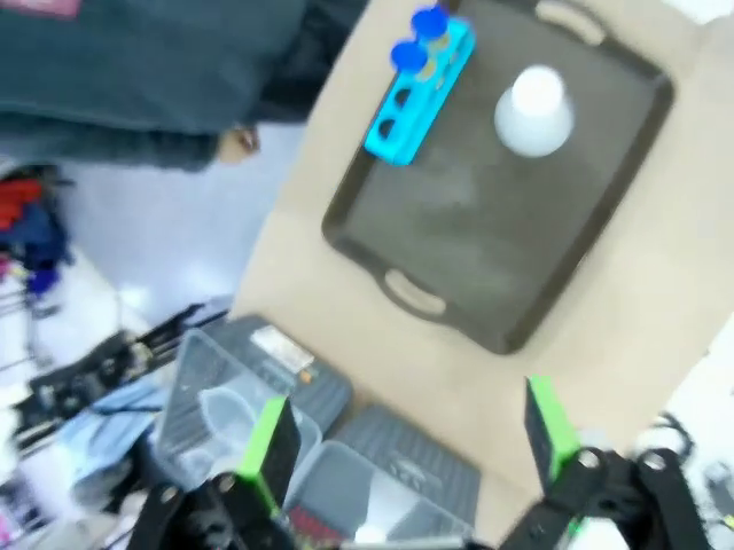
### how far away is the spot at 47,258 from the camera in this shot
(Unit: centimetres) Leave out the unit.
217.3

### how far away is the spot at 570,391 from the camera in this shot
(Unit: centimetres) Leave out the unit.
47.3

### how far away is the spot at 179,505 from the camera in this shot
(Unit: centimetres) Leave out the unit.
8.6

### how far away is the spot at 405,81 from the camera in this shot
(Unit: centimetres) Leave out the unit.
40.4

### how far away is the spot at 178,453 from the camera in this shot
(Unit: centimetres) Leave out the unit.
62.7

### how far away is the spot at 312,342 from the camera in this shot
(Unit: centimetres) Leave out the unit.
59.1

